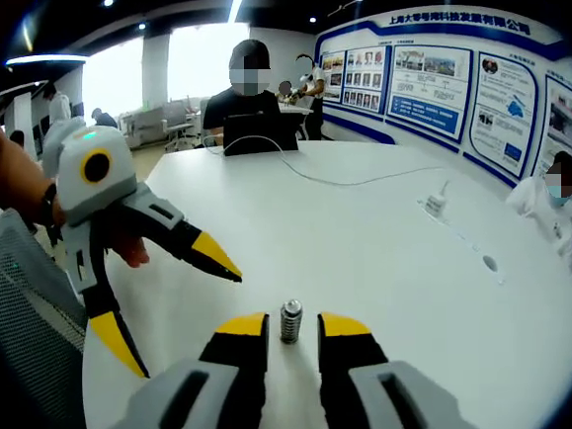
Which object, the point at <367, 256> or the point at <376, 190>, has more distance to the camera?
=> The point at <376, 190>.
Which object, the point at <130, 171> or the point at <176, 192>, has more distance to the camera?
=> The point at <176, 192>.
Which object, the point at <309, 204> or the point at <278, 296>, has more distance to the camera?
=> The point at <309, 204>.
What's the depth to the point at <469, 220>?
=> Around 13.6 in.
